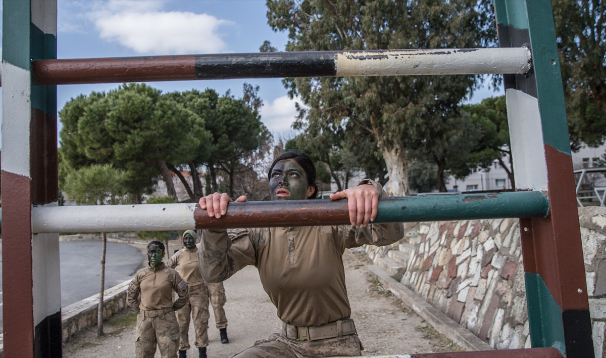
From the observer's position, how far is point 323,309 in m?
2.26

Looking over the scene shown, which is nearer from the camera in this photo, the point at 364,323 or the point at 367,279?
the point at 364,323

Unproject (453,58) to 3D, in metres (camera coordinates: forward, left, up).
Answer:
(1.10, -0.40, 0.32)

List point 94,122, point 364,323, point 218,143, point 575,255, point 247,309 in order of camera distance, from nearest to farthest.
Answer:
1. point 575,255
2. point 364,323
3. point 247,309
4. point 94,122
5. point 218,143

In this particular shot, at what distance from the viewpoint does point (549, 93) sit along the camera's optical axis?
3.51 ft

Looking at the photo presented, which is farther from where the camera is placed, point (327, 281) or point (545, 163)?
point (327, 281)

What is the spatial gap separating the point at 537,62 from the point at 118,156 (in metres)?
19.6

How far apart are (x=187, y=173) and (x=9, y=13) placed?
102ft

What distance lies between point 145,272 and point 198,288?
1260mm

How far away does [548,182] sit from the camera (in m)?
1.04

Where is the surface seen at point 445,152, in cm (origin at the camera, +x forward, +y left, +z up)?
(2788, -954, 175)

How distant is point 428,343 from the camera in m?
5.72

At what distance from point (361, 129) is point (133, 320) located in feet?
44.7

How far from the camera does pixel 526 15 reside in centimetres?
112

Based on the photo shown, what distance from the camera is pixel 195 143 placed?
70.6 ft

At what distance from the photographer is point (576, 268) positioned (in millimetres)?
1020

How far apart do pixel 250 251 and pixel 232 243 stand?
0.14 meters

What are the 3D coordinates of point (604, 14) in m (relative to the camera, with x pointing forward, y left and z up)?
(12.44, -9.04, 4.92)

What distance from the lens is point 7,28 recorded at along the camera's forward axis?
1050 millimetres

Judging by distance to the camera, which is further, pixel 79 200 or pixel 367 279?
pixel 367 279

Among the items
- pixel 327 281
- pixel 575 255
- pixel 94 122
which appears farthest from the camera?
pixel 94 122

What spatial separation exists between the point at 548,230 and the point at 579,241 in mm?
71

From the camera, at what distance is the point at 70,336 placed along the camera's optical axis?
23.7 ft
